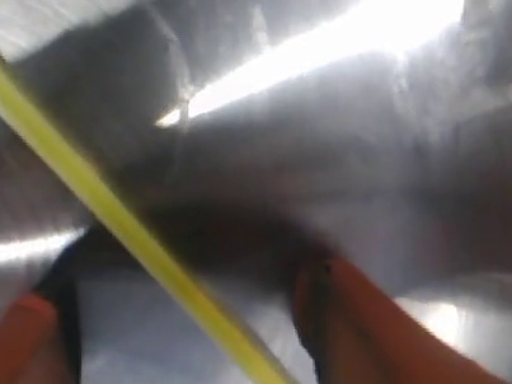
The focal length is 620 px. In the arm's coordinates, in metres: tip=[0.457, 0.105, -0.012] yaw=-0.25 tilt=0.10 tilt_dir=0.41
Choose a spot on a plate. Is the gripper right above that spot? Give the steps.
Plate: pixel (397, 61)
Spot straight below the gripper: (197, 317)
Error right in the image ≈ 0.035 m
Error up in the image ≈ 0.050 m
Image right, in the arm's axes = (cos(yaw), sin(yaw)) = (cos(-0.25), sin(-0.25)) = (0.969, -0.247)
Image up, in the arm's axes = (-sin(yaw), cos(yaw)) = (0.247, 0.969)
Move = error right × image right + error up × image up = 0.035 × (0.969, -0.247) + 0.050 × (0.247, 0.969) = (0.046, 0.040) m
Target = tip + move = (0.457, 0.105) + (0.046, 0.040) = (0.503, 0.145) m
Length of the move = √(0.046² + 0.040²) = 0.061 m
Lined up (within 0.02 m)? 0.061 ≥ 0.02, so no
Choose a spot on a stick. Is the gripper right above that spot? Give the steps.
Stick: pixel (14, 99)
Spot straight below the gripper: (197, 317)
Error right in the image ≈ -0.032 m
Error up in the image ≈ 0.042 m
Image right, in the arm's axes = (cos(yaw), sin(yaw)) = (cos(-0.25), sin(-0.25)) = (0.969, -0.247)
Image up, in the arm's axes = (-sin(yaw), cos(yaw)) = (0.247, 0.969)
Move = error right × image right + error up × image up = -0.032 × (0.969, -0.247) + 0.042 × (0.247, 0.969) = (-0.021, 0.049) m
Target = tip + move = (0.457, 0.105) + (-0.021, 0.049) = (0.436, 0.154) m
Length of the move = √((-0.021)² + 0.049²) = 0.053 m
Lined up (within 0.02 m)? 0.053 ≥ 0.02, so no
